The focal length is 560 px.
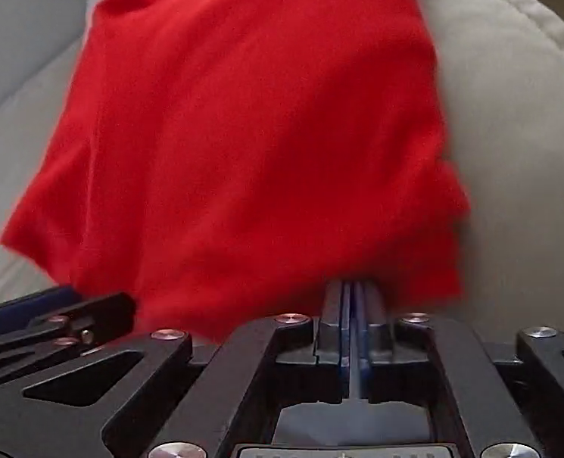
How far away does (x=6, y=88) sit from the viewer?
25.71 inches

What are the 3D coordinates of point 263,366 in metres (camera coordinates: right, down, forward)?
(-0.003, 0.021, 0.085)

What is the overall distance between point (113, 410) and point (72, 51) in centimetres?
63.4

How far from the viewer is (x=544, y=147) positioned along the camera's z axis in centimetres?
15.8

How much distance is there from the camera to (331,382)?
0.300 feet

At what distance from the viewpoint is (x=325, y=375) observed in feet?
0.299

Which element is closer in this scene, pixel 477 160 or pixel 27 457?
pixel 27 457

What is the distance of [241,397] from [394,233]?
3.50 inches

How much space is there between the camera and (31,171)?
50.2 centimetres

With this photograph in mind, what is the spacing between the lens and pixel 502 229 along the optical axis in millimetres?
154

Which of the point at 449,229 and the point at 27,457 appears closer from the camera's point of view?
the point at 27,457

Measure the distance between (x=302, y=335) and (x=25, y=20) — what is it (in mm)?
667

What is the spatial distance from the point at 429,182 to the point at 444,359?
0.264 ft

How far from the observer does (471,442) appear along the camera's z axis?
62mm

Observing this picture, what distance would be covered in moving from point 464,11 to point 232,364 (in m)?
0.179

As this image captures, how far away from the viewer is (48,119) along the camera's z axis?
543 mm

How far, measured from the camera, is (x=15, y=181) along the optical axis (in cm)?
51.3

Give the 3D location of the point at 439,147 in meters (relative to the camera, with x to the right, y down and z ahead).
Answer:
(0.046, -0.024, 0.160)

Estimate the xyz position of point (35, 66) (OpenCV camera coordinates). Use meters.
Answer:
(-0.314, -0.193, 0.642)

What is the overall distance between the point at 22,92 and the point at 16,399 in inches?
26.13
